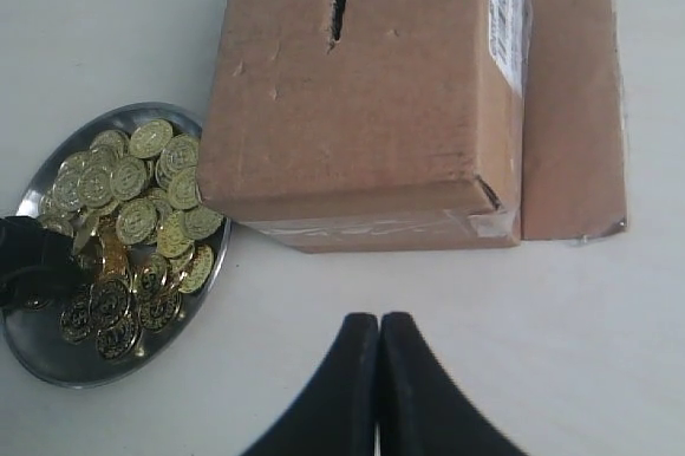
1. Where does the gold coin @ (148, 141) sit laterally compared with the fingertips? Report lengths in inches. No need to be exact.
left 6 in
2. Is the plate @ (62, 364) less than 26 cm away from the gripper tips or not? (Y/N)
N
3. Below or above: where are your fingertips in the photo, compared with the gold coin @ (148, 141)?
below
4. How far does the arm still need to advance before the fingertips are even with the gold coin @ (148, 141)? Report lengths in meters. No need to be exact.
approx. 0.32 m
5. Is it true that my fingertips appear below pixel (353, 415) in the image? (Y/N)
N
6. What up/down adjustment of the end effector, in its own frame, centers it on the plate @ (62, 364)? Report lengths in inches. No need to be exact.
down 7 in
